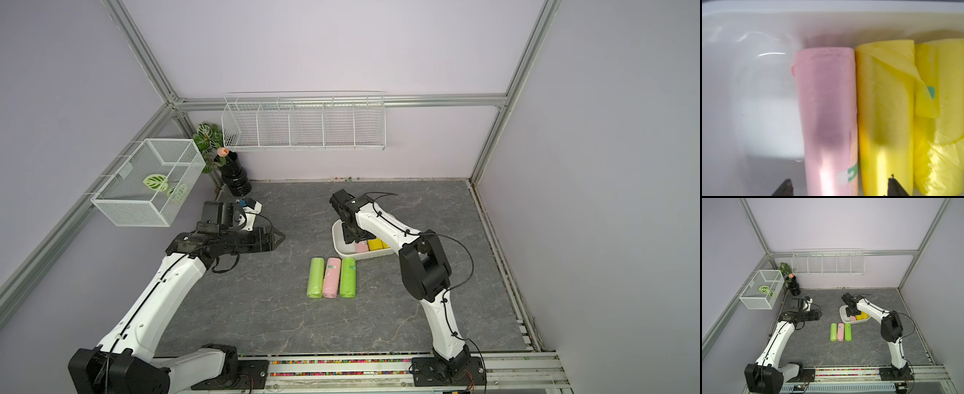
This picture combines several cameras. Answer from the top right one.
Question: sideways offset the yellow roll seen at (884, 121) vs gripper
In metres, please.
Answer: 0.03 metres right to line up with the yellow roll seen at (884, 121).

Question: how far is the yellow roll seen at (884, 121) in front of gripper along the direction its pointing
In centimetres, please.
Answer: Around 4 centimetres to go.

